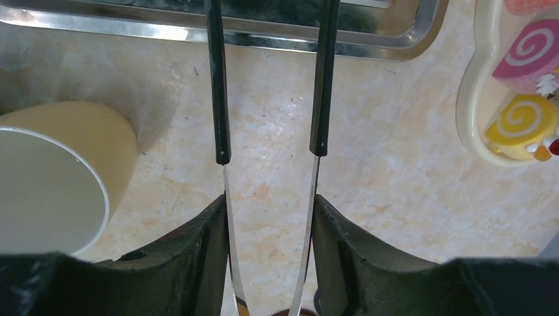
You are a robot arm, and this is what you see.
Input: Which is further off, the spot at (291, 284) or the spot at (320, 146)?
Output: the spot at (291, 284)
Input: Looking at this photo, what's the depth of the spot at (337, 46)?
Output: 23.3cm
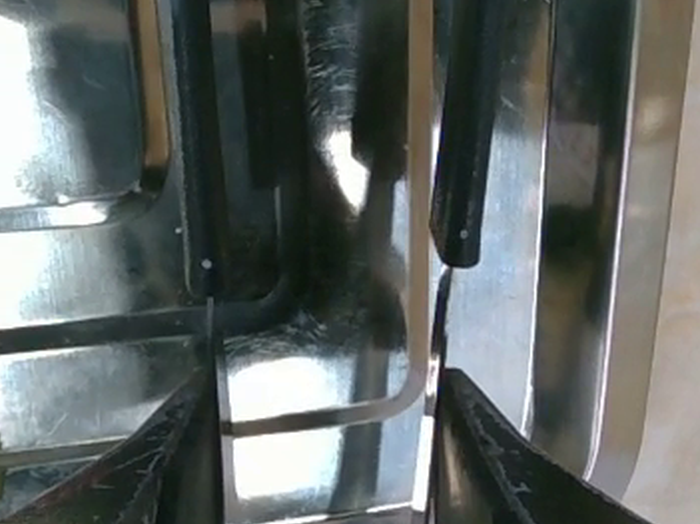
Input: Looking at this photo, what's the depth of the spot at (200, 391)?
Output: 12.9cm
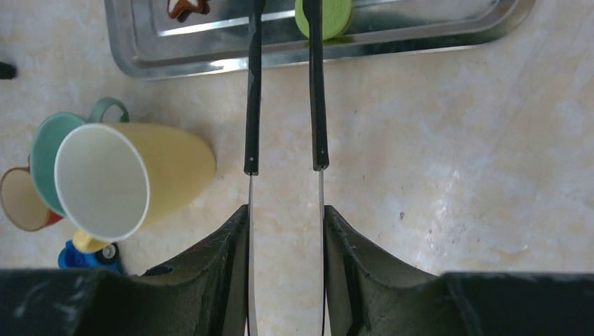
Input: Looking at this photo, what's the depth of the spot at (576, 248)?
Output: 22.0cm
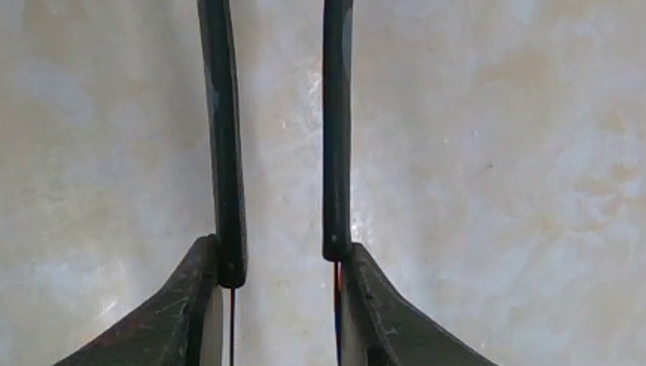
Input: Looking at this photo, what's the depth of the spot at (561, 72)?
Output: 22.0cm
